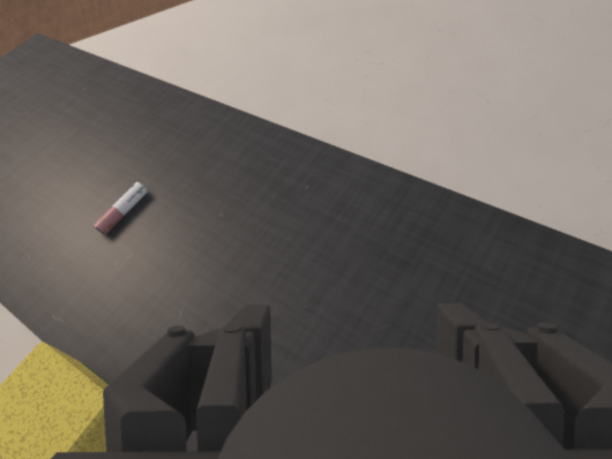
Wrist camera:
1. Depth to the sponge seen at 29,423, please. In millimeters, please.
218 mm
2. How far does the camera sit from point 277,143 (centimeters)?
35.1 cm
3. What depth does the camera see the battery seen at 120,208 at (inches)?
13.0 in
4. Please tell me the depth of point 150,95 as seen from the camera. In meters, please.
0.414 m
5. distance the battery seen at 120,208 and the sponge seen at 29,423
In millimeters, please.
154 mm
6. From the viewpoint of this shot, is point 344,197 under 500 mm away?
yes
